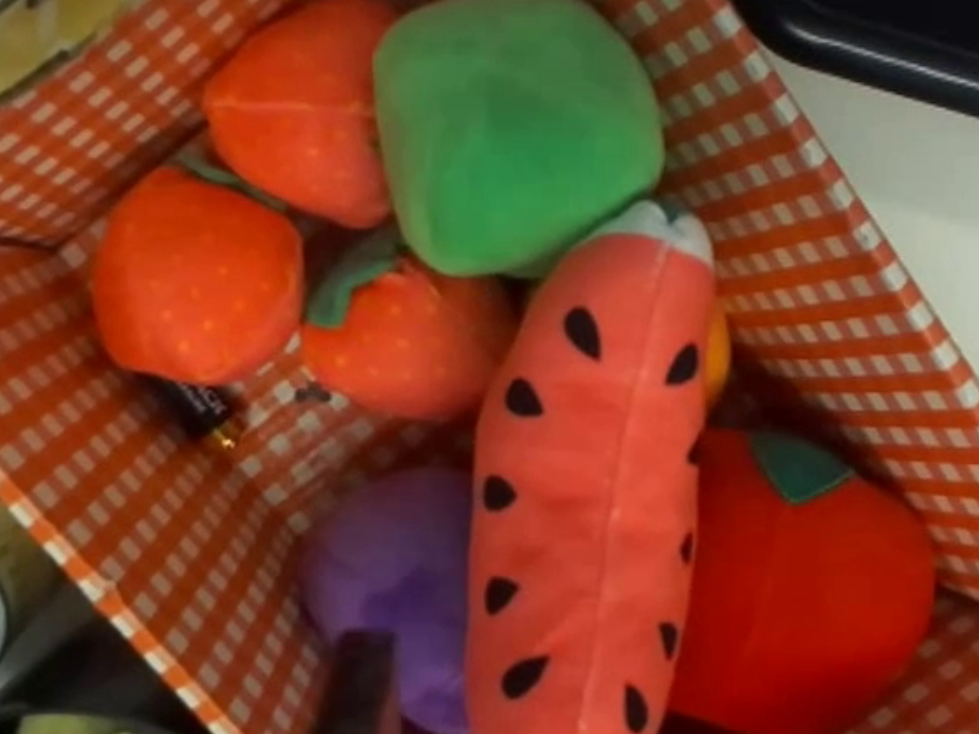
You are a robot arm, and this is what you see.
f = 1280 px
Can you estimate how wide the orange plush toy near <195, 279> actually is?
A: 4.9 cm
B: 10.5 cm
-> A
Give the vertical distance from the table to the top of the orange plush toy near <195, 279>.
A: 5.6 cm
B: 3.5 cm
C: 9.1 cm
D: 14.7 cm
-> A
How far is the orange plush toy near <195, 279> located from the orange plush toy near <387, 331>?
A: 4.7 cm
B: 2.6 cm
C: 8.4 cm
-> A
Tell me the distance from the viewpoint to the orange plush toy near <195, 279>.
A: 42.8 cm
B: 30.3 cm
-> B
